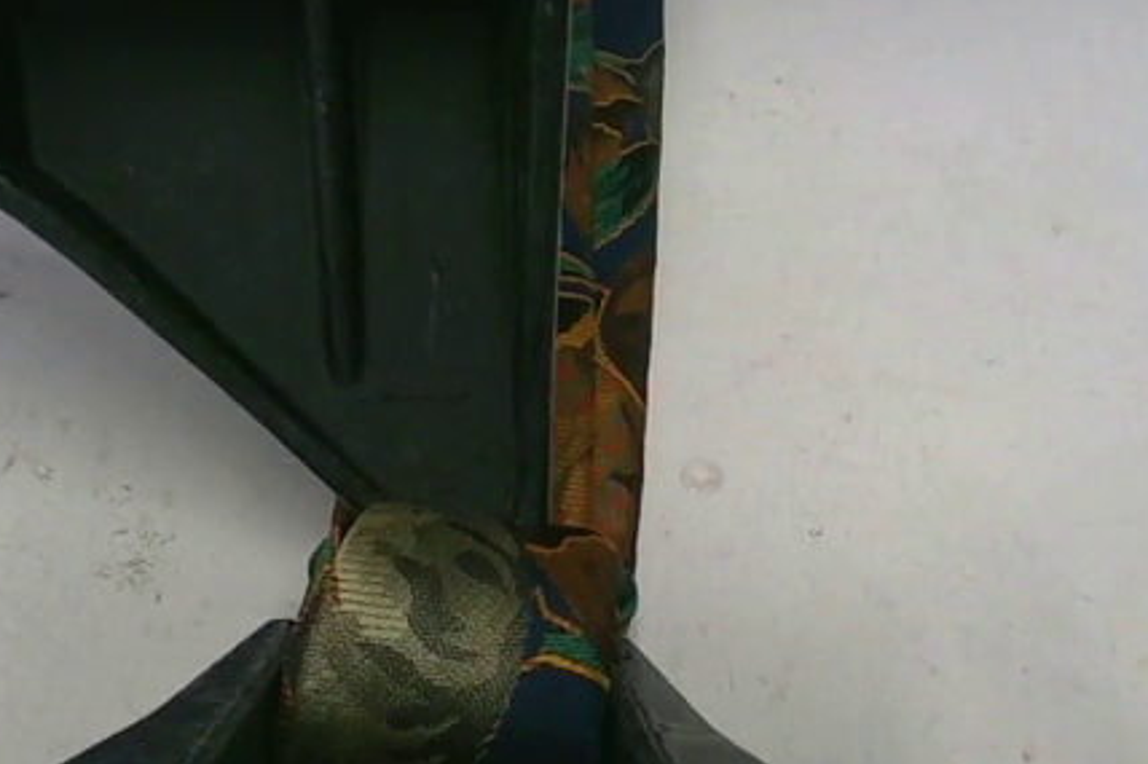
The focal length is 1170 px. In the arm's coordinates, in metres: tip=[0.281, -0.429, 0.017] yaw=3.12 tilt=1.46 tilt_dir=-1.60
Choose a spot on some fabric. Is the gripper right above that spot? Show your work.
Fabric: pixel (465, 615)
Going straight down, the gripper lands at: (447, 674)
Gap right in the image ≈ 0.002 m
Gap up in the image ≈ -0.009 m (as if seen from straight overhead; perspective puts the point's pixel above the landing spot)
Image right, in the arm's axes = (cos(yaw), sin(yaw)) = (cos(3.12), sin(3.12)) = (-1.000, 0.022)
Image up, in the arm's axes = (-sin(yaw), cos(yaw)) = (-0.022, -1.000)
Move = gap right × image right + gap up × image up = 0.002 × (-1.000, 0.022) + (-0.009) × (-0.022, -1.000) = (-0.002, 0.009) m
Target = tip + move = (0.281, -0.429) + (-0.002, 0.009) = (0.279, -0.420) m
Length of the move = √((-0.002)² + 0.009²) = 0.009 m
Lined up (within 0.02 m)? 0.009 < 0.02, so yes
